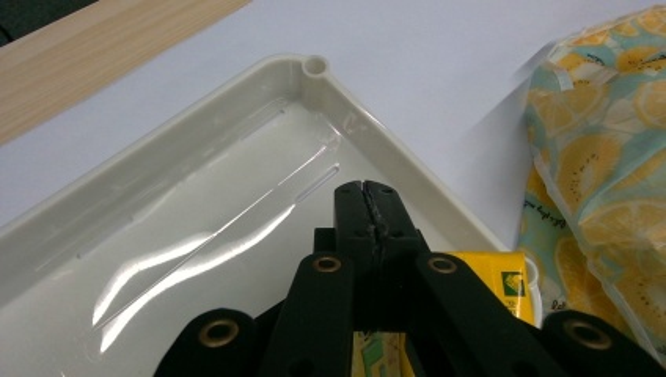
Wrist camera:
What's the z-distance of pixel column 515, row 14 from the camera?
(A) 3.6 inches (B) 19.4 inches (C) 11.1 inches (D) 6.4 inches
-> (C)
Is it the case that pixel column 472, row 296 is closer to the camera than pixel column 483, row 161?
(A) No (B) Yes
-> (B)
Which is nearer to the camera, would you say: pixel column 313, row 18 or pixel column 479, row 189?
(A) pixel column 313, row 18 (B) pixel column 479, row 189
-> (B)
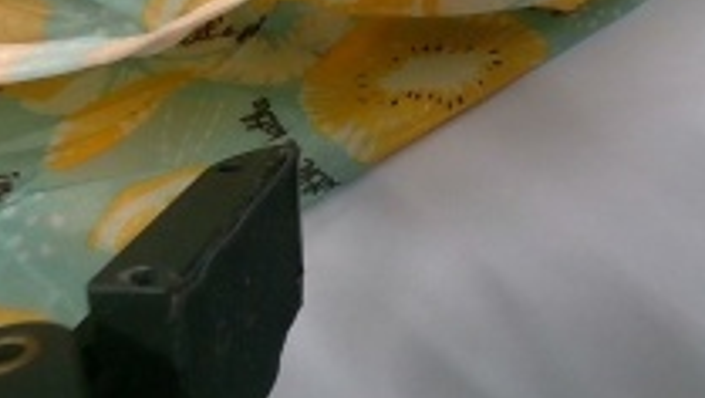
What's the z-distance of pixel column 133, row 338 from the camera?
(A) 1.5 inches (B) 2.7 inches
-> (B)
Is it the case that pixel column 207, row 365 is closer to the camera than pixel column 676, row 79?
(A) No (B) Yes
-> (B)
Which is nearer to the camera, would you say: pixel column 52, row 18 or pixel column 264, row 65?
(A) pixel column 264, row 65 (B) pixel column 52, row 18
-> (B)
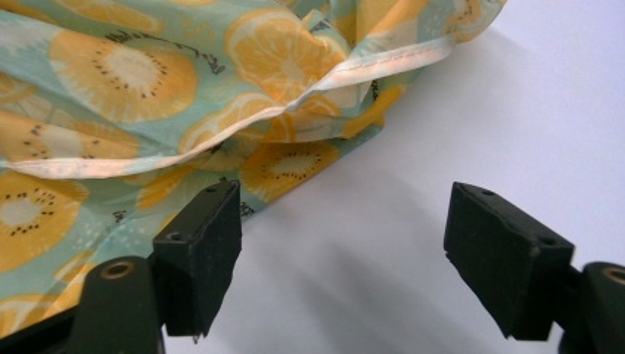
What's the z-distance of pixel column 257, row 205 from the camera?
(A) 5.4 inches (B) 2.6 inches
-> (A)
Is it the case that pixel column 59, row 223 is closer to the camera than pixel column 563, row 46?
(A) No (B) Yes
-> (B)
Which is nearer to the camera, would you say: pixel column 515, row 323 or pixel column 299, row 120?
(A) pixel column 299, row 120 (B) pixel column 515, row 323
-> (B)
